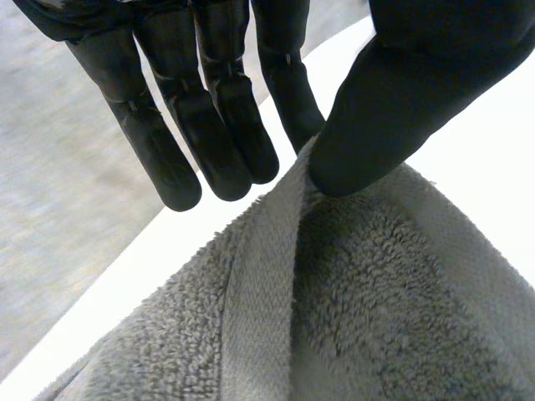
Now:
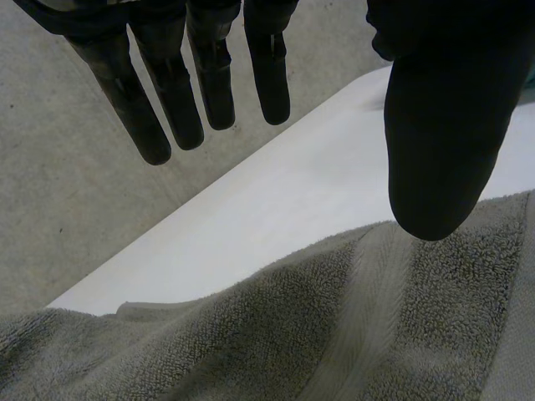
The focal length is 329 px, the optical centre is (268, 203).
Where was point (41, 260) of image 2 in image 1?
out of view
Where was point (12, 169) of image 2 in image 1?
out of view
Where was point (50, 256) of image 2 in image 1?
out of view
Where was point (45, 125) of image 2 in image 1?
out of view
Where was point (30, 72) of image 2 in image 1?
out of view
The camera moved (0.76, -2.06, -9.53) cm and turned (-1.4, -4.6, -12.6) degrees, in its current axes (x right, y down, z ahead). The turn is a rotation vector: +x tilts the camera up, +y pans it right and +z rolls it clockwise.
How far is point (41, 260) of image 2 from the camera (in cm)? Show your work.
Match in image 1: out of view, so can't triangulate
Depth by eye ≈ 59.9 cm
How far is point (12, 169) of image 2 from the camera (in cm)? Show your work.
Match in image 1: out of view, so can't triangulate
Depth by eye ≈ 56.4 cm
